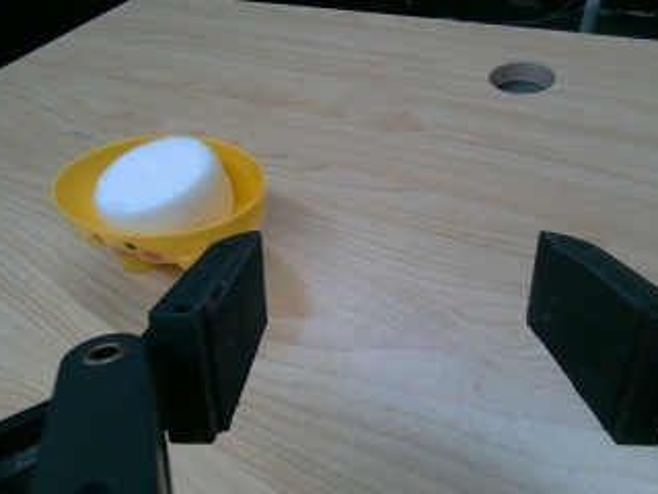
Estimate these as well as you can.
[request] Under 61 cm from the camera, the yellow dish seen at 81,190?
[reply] Yes
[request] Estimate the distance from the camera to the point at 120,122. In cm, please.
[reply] 40.2
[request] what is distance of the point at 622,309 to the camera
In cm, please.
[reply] 7.2
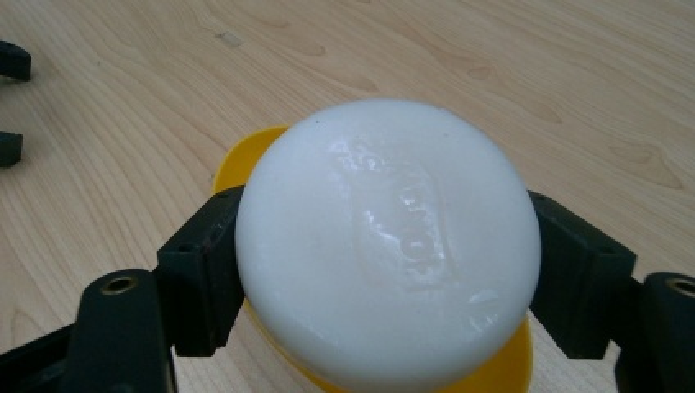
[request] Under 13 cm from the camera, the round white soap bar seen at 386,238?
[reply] Yes
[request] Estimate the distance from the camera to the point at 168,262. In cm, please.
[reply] 6.8
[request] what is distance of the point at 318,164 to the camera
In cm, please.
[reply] 7.7
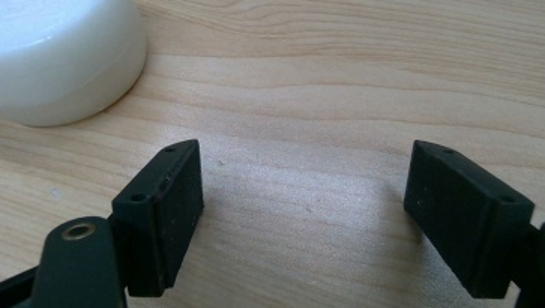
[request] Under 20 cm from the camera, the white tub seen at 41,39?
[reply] Yes
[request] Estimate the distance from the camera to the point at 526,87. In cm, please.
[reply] 12.8
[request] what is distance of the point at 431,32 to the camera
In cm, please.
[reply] 14.3
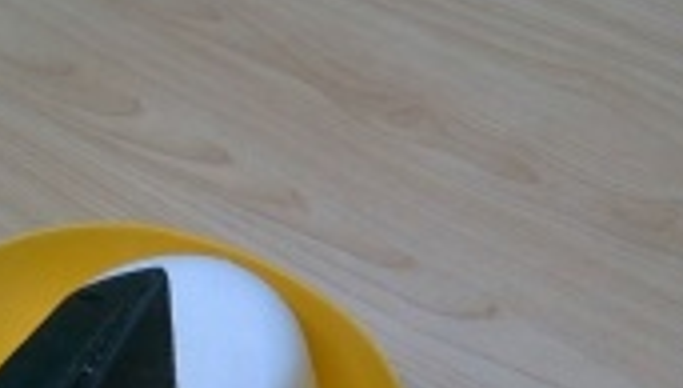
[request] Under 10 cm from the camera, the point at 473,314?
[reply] No
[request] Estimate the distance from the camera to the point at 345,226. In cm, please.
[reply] 29.9
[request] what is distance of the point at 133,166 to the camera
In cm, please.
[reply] 32.7
